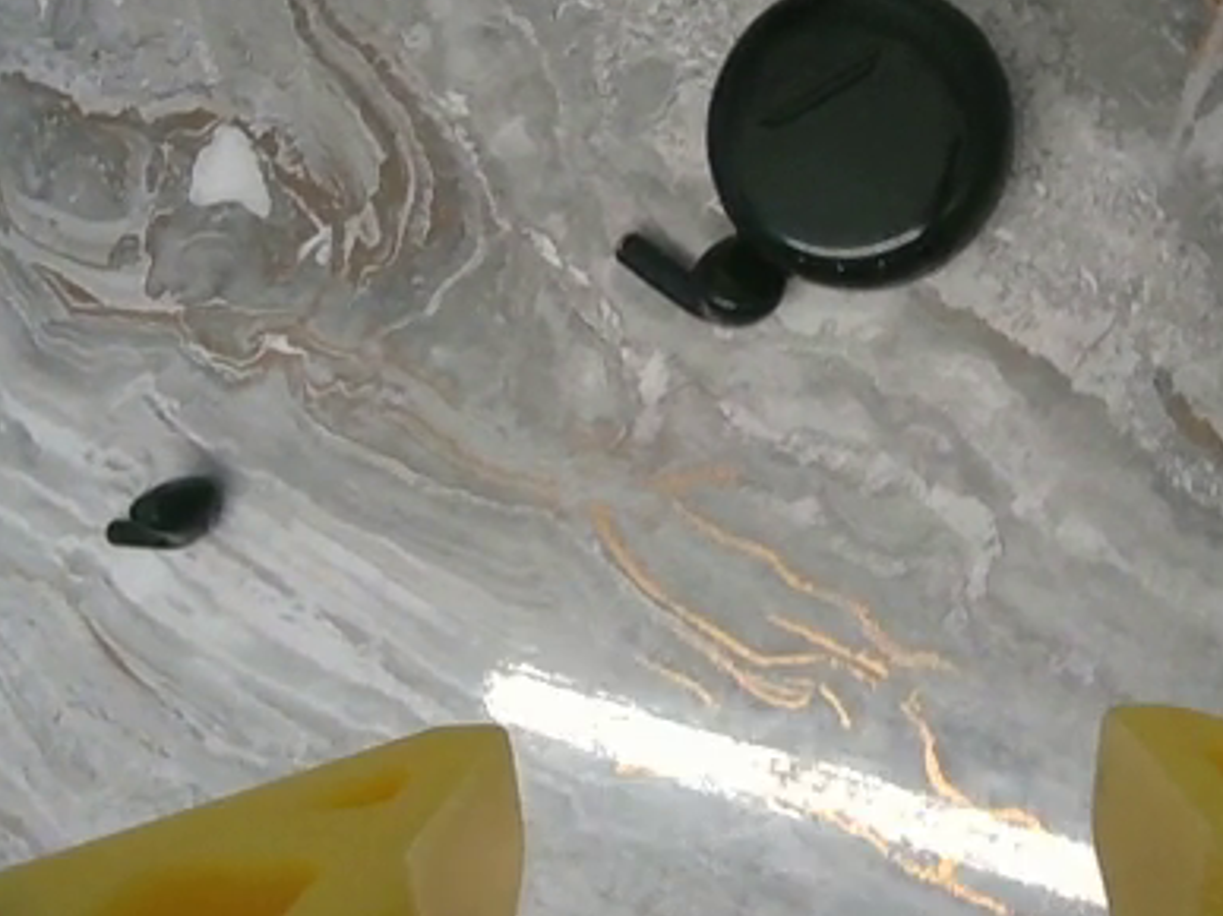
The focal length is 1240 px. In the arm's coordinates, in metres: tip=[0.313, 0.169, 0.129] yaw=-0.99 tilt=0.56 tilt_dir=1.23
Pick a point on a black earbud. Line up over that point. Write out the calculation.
Black earbud: at (734, 285)
Going straight down, the gripper lands at: (1050, 514)
Gap right in the image ~ -0.050 m
Gap up in the image ~ 0.039 m
Image right, in the arm's axes = (cos(yaw), sin(yaw)) = (cos(-0.99), sin(-0.99)) = (0.549, -0.836)
Image up, in the arm's axes = (-sin(yaw), cos(yaw)) = (0.836, 0.549)
Move = gap right * image right + gap up * image up = -0.050 * (0.549, -0.836) + 0.039 * (0.836, 0.549) = (0.005, 0.063) m
Target = tip + move = (0.313, 0.169) + (0.005, 0.063) = (0.318, 0.232) m
Distance to move = sqrt(0.005**2 + 0.063**2) = 0.063 m
Lined up to begin with (within 0.02 m)? 0.063 >= 0.02, so no
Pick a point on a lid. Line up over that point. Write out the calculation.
Lid: at (861, 105)
Going straight down, the gripper lands at: (1050, 514)
Gap right in the image ~ -0.024 m
Gap up in the image ~ 0.066 m
Image right, in the arm's axes = (cos(yaw), sin(yaw)) = (cos(-0.99), sin(-0.99)) = (0.549, -0.836)
Image up, in the arm's axes = (-sin(yaw), cos(yaw)) = (0.836, 0.549)
Move = gap right * image right + gap up * image up = -0.024 * (0.549, -0.836) + 0.066 * (0.836, 0.549) = (0.042, 0.056) m
Target = tip + move = (0.313, 0.169) + (0.042, 0.056) = (0.355, 0.225) m
Distance to move = sqrt(0.042**2 + 0.056**2) = 0.070 m
Lined up to begin with (within 0.02 m)? 0.070 >= 0.02, so no
